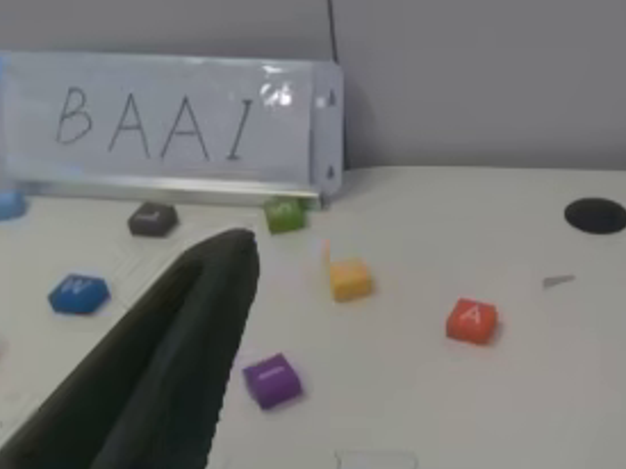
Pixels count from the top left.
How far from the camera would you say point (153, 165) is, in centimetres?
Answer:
73.8 centimetres.
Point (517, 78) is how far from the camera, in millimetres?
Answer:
686 millimetres.
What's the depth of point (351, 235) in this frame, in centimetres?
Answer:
65.5 centimetres.
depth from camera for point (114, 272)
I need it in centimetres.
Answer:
65.3 centimetres.
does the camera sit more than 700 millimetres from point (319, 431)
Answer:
Nope.
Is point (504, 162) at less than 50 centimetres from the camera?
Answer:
Nope.
